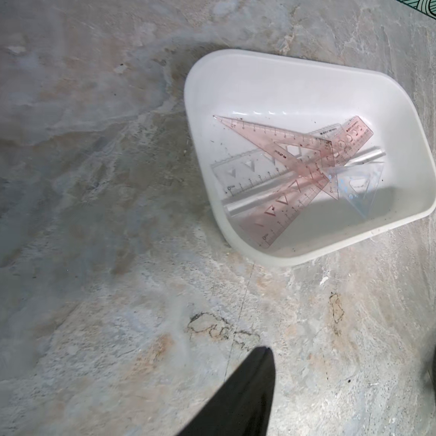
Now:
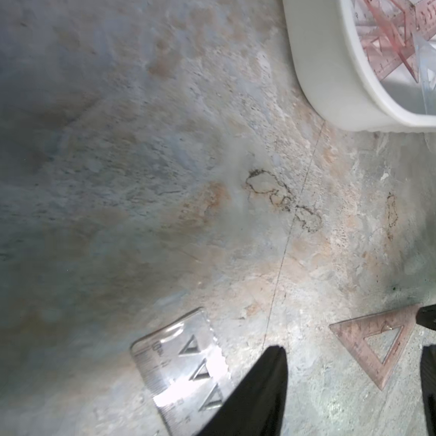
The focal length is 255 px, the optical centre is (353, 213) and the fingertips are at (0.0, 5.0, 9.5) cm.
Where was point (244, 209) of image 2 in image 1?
[187, 348]
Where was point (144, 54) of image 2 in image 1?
[109, 264]
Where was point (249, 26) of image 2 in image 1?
[186, 214]
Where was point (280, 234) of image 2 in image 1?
[220, 360]
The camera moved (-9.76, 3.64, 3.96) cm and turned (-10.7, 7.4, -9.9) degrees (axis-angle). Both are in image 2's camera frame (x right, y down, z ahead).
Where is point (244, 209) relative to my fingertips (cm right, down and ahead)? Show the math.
Same point in image 1: (187, 348)
Lens distortion: small
Without the rotation = (187, 348) rotated by (10.7, -7.4, 9.9) degrees = (132, 269)
Shift in x = 132 − 244 = -112 px
Pixels from centre = 132 − 353 = -221 px
Depth = (focal length × move right − pixels from centre × move ahead) / shift = (255 × (-9.76) − (-221) × 3.96) / (-112) = (-2488.8 − (-875.16)) / (-112) = -1613.64 / (-112) = 14.4 cm
Right of the camera = (x − centre x) × depth / focal length = (244 − 353) × 14.4 / 255 = -6.2 cm
Down from the camera = (y − centre y) × depth / focal length = (209 − 213) × 14.4 / 255 = -0.2 cm
Offset = (right, down, depth) − fingertips = (-6.2, -0.2, 14.4) − (0.0, 5.0, 9.5) = (-6.2, -5.2, 4.9) cm
If I closed now, would that point be between the fingertips? no
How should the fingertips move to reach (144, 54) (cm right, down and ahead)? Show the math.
Same point in image 1: (109, 264)
Lens distortion: small, but non-square pixels can throw off triangulation
Depth ≈ 11.2 cm
Right of the camera ≈ -9.2 cm
Down from the camera ≈ -6.6 cm
Offset = (right, down, depth) − fingertips = (-9.2, -6.6, 11.2) − (0.0, 5.0, 9.5) = (-9.2, -11.6, 1.7) cm
If I closed now, would that point be between the fingertips? no
